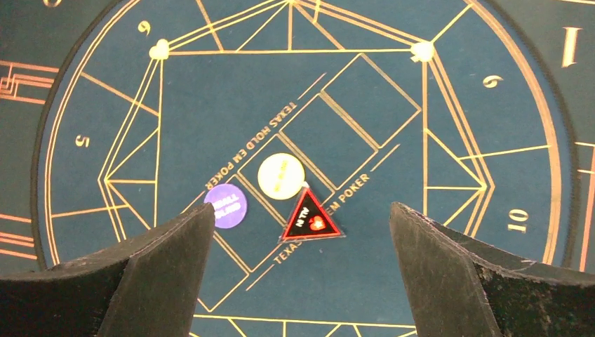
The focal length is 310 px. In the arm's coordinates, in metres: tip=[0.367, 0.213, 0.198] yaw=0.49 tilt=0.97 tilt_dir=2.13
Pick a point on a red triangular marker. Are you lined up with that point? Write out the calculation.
Red triangular marker: at (311, 225)
Where the gripper would land, going straight down: (316, 223)
Offset right in the picture: about -0.005 m
Offset up in the picture: about -0.001 m
Picture right, in the arm's axes = (cos(yaw), sin(yaw)) = (cos(0.49), sin(0.49)) = (0.882, 0.471)
Picture up, in the arm's axes = (-sin(yaw), cos(yaw)) = (-0.471, 0.882)
Move = offset right * picture right + offset up * picture up = -0.005 * (0.882, 0.471) + (-0.001) * (-0.471, 0.882) = (-0.004, -0.003) m
New position = tip + move = (0.367, 0.213) + (-0.004, -0.003) = (0.363, 0.210) m
Length of the move = sqrt((-0.004)^2 + (-0.003)^2) = 0.005 m
Lined up (within 0.02 m)? 0.005 < 0.02, so yes
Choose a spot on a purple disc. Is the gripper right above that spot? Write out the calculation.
Purple disc: at (226, 196)
Where the gripper would land, going straight down: (316, 223)
Offset right in the picture: about -0.096 m
Offset up in the picture: about 0.028 m
Picture right, in the arm's axes = (cos(yaw), sin(yaw)) = (cos(0.49), sin(0.49)) = (0.882, 0.471)
Picture up, in the arm's axes = (-sin(yaw), cos(yaw)) = (-0.471, 0.882)
Move = offset right * picture right + offset up * picture up = -0.096 * (0.882, 0.471) + 0.028 * (-0.471, 0.882) = (-0.098, -0.021) m
New position = tip + move = (0.367, 0.213) + (-0.098, -0.021) = (0.269, 0.192) m
Length of the move = sqrt((-0.098)^2 + (-0.021)^2) = 0.100 m
Lined up (within 0.02 m)? 0.100 >= 0.02, so no
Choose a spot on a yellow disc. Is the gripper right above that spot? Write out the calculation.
Yellow disc: at (281, 175)
Where the gripper would land, going straight down: (316, 223)
Offset right in the picture: about -0.036 m
Offset up in the picture: about 0.051 m
Picture right, in the arm's axes = (cos(yaw), sin(yaw)) = (cos(0.49), sin(0.49)) = (0.882, 0.471)
Picture up, in the arm's axes = (-sin(yaw), cos(yaw)) = (-0.471, 0.882)
Move = offset right * picture right + offset up * picture up = -0.036 * (0.882, 0.471) + 0.051 * (-0.471, 0.882) = (-0.056, 0.028) m
New position = tip + move = (0.367, 0.213) + (-0.056, 0.028) = (0.311, 0.241) m
Length of the move = sqrt((-0.056)^2 + 0.028^2) = 0.063 m
Lined up (within 0.02 m)? 0.063 >= 0.02, so no
